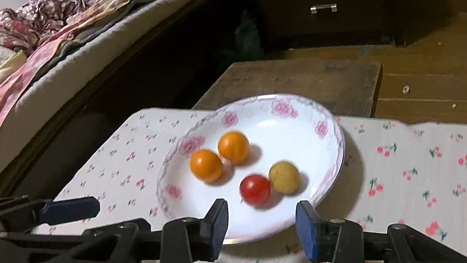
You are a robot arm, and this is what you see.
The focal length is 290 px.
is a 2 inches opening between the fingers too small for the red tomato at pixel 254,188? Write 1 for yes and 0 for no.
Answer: 0
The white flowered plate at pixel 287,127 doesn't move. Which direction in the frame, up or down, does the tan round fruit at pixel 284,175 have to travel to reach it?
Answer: up
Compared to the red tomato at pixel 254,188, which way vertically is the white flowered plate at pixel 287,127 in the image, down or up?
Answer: up
